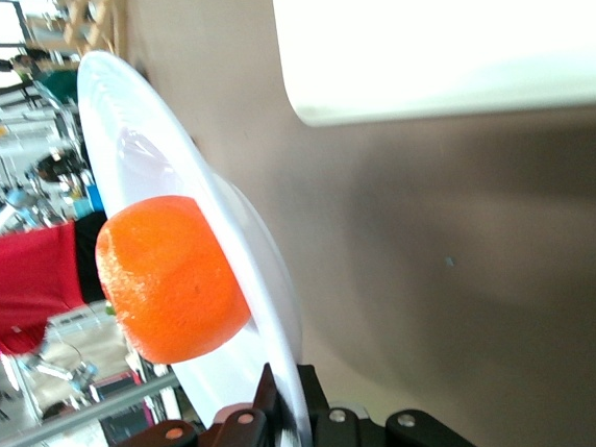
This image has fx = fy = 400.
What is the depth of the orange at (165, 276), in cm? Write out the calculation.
True span ~ 7.1 cm
Opposite edges: (132, 204), (201, 354)
Span in the image = sqrt((201 - 132)**2 + (354 - 204)**2) = 165 px
Distance from the camera = focal length * true span / span in the image = 400 * 7.1 / 165 = 17.2 cm
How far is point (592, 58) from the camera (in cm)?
14.3
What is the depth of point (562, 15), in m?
0.147
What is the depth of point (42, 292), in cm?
98.2
